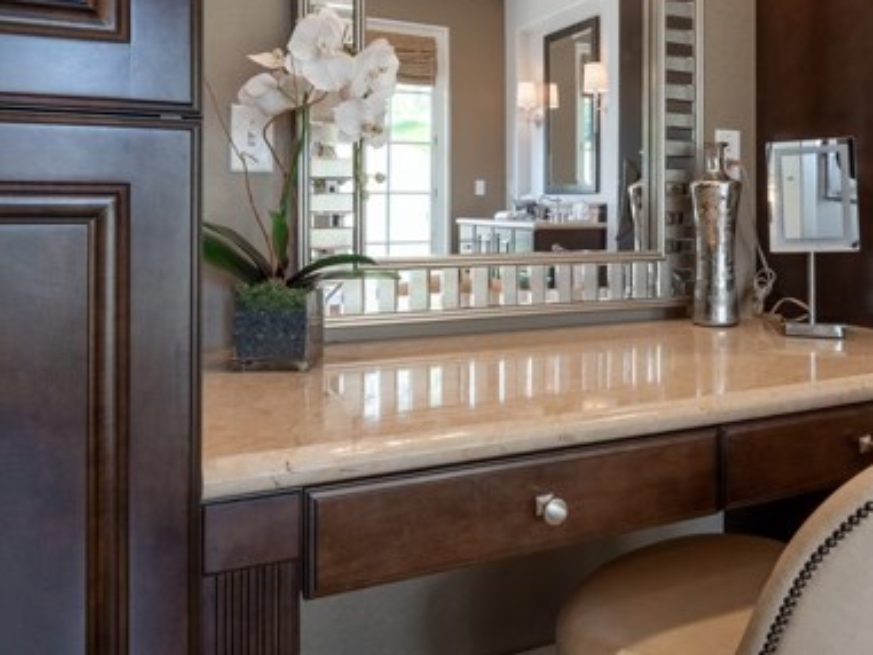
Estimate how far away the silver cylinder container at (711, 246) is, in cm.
168.7
